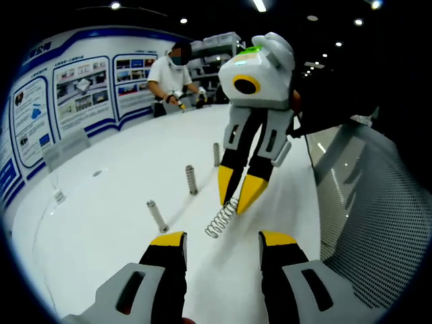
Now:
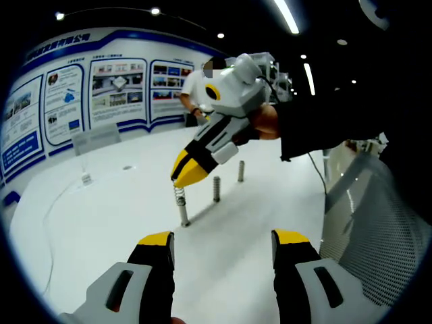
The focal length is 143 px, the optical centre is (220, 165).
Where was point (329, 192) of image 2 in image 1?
[317, 164]
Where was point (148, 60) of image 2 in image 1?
[110, 56]
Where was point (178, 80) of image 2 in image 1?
[142, 72]
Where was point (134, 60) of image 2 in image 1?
[96, 59]
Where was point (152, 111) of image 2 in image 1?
[119, 108]
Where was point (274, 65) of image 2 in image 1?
[240, 44]
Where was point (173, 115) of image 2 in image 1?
[140, 108]
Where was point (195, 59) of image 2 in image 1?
[158, 48]
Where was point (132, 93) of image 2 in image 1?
[97, 93]
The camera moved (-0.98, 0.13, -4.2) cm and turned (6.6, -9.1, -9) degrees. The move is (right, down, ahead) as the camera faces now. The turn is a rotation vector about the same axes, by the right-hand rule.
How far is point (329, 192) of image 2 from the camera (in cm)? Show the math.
Match in image 1: (317, 164)
Lens distortion: too large to triangulate
Depth ≈ 30.8 cm
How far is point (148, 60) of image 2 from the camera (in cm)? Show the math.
Match in image 1: (110, 56)
Lens distortion: too large to triangulate
Depth ≈ 160.8 cm
